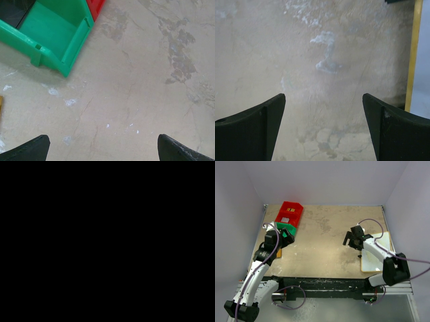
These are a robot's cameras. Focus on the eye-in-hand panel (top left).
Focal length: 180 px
lateral correction for the green plastic bin seen at (76, 43): left
the green plastic bin seen at (76, 43) depth from viewpoint: 0.313 metres
the black credit card seen at (6, 6) sideways correction: left: 0.167 metres
the black credit card seen at (6, 6) forward separation from the gripper tips along the tool axis: 0.248 metres
